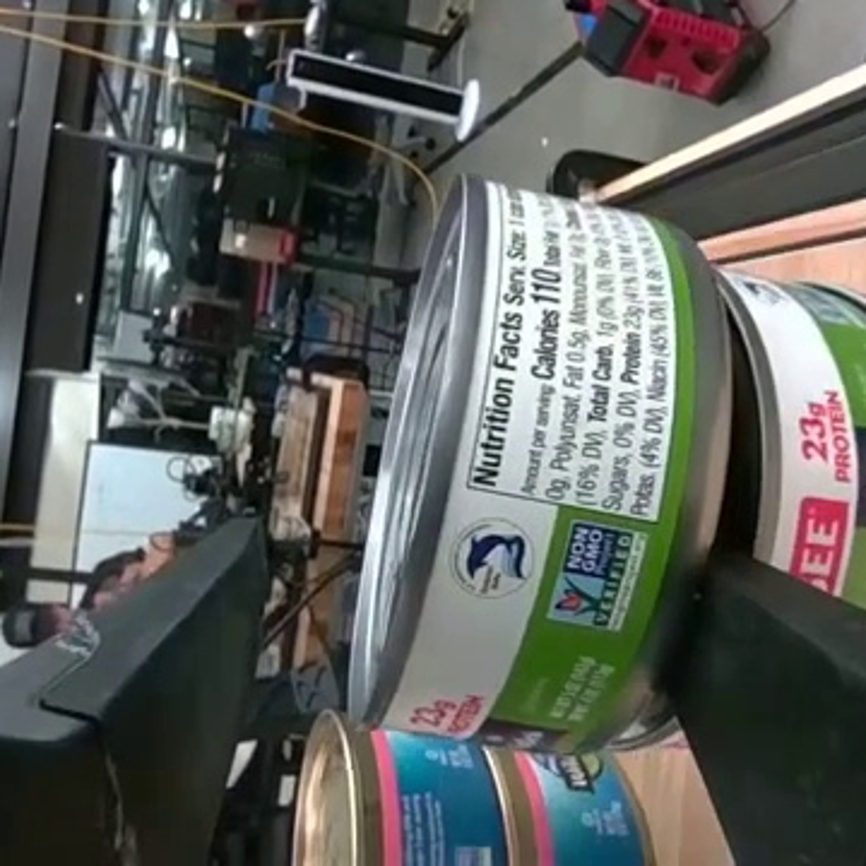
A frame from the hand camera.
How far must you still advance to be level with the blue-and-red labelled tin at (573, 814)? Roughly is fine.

3 inches

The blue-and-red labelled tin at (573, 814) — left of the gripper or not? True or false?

false

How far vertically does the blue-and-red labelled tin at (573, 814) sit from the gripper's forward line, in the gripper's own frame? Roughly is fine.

5 inches down

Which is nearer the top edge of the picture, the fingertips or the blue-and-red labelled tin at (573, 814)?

the fingertips

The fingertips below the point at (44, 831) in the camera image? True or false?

false

